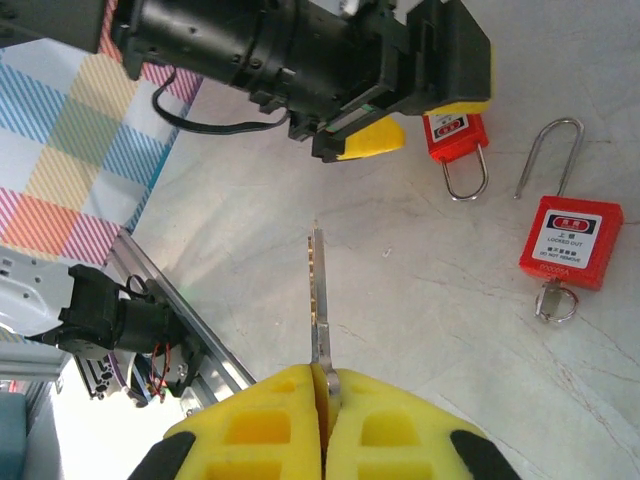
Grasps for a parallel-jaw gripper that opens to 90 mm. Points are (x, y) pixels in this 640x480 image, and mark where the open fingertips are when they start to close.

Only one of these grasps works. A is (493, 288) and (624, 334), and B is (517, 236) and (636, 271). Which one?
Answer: B

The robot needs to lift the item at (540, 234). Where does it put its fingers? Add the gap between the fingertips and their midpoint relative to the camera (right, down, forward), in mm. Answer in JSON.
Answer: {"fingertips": [[517, 237], [639, 261]], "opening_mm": 62, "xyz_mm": [147, 4, 224]}

